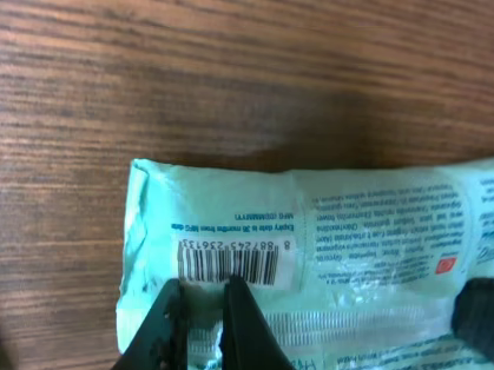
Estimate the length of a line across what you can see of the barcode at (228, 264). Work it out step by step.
True size ≈ 2.4 cm
Endpoints: (177, 262), (277, 266)
Apparent size = sqrt((277 - 177)^2 + (266 - 262)^2) = 100 px
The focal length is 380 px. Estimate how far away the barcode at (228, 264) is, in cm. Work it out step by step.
Distance from the camera = focal length * true size / apparent size = 380 * 2.4 / 100 = 9.1 cm
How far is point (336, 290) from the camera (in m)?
0.098
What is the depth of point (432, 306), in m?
0.106
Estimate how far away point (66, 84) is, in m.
0.088
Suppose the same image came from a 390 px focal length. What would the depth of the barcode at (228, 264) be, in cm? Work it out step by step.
Distance from the camera = focal length * true size / apparent size = 390 * 2.4 / 100 = 9.4 cm
